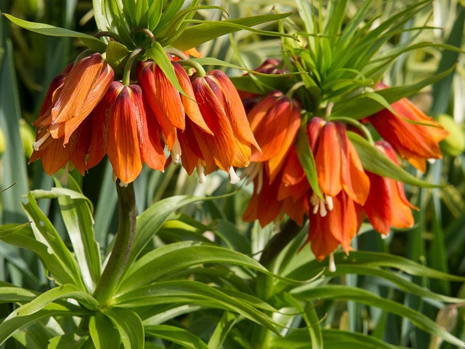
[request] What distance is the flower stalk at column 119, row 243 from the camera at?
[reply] 0.622 m
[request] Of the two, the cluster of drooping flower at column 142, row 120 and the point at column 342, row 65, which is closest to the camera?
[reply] the cluster of drooping flower at column 142, row 120
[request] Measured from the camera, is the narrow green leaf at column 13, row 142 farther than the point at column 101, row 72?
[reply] yes
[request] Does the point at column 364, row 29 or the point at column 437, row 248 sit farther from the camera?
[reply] the point at column 437, row 248
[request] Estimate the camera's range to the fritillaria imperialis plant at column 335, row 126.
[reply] 0.643 m
